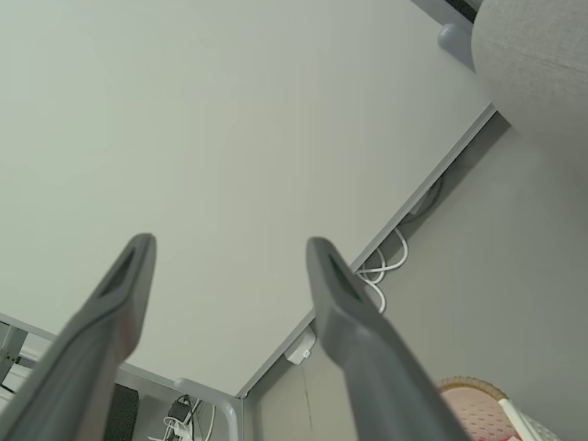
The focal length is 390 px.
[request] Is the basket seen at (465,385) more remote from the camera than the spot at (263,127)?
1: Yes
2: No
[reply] 2
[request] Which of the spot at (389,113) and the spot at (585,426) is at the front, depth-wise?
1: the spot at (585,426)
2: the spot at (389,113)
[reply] 1
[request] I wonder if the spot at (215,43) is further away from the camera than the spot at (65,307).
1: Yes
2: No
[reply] 2
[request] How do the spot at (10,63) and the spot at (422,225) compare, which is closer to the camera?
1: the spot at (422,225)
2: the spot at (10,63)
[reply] 2
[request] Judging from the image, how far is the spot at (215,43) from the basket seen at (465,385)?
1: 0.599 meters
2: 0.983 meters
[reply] 1
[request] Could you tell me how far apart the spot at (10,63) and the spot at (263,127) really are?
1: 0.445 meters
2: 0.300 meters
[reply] 1
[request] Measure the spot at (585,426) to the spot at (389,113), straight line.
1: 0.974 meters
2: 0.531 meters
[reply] 2
